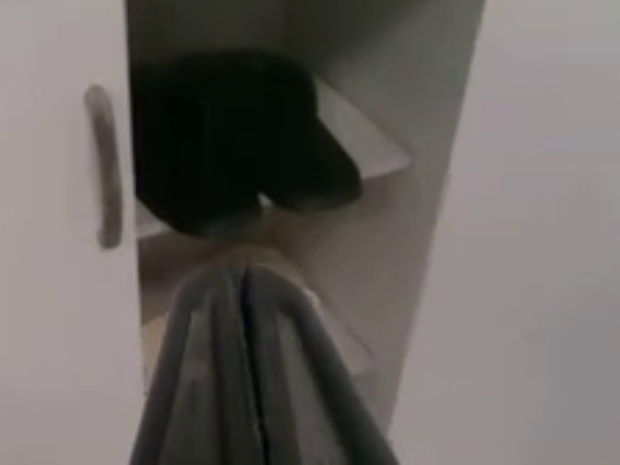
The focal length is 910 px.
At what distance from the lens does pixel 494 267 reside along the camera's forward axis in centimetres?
52.9

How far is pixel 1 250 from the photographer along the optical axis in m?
0.359

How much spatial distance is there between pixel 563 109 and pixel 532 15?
50mm

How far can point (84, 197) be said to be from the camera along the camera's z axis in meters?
0.371

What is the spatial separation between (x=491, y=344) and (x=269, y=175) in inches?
6.96

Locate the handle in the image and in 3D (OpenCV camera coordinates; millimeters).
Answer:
[103, 170], at (-84, -25, 366)

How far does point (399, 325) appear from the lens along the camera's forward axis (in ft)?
1.907

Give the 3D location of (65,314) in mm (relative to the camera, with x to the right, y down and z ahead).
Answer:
(-110, 36, 397)

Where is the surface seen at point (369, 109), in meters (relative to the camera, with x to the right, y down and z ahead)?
(0.032, -0.071, 0.552)

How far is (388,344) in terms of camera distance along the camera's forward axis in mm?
596

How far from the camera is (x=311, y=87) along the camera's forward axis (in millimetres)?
556

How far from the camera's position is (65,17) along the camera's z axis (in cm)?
32.5

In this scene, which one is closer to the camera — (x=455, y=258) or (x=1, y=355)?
(x=1, y=355)

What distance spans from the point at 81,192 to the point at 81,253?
0.030 metres

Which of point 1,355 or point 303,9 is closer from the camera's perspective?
point 1,355

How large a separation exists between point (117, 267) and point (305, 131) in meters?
0.163

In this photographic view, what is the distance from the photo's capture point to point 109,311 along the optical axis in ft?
1.346

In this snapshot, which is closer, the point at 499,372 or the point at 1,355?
the point at 1,355
